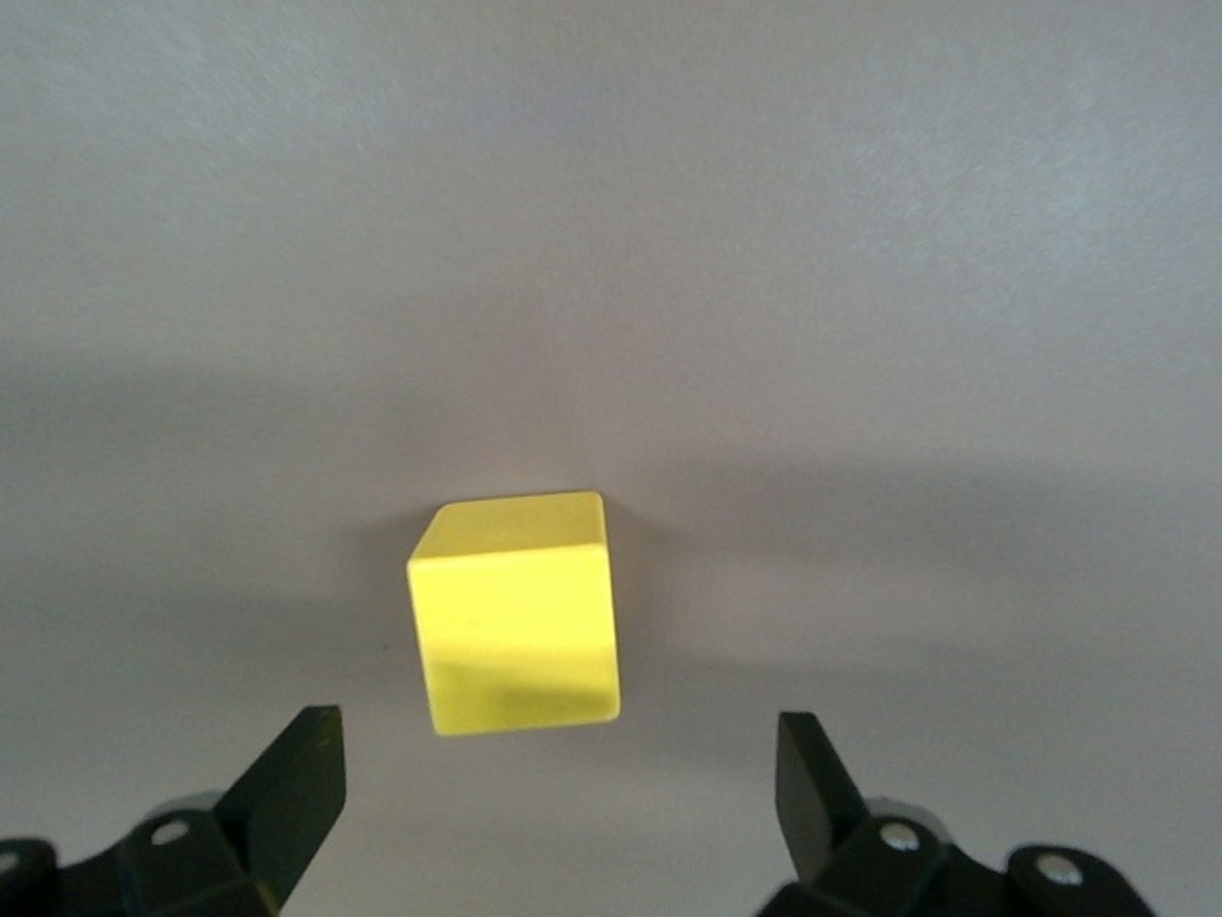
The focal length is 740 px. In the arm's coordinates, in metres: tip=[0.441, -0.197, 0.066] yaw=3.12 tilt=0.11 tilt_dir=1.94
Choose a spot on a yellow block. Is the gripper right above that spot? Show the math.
Yellow block: pixel (518, 610)
Going straight down, the gripper lands at: (568, 668)
Error right in the picture ≈ -0.011 m
Error up in the picture ≈ 0.016 m
Picture right, in the arm's axes = (cos(yaw), sin(yaw)) = (cos(3.12), sin(3.12)) = (-1.000, 0.022)
Picture up, in the arm's axes = (-sin(yaw), cos(yaw)) = (-0.022, -1.000)
Move = error right * picture right + error up * picture up = -0.011 * (-1.000, 0.022) + 0.016 * (-0.022, -1.000) = (0.011, -0.016) m
Goal = tip + move = (0.441, -0.197) + (0.011, -0.016) = (0.452, -0.213) m
Length of the move = sqrt(0.011^2 + (-0.016)^2) = 0.019 m
Lined up (within 0.02 m)? 0.019 < 0.02, so yes
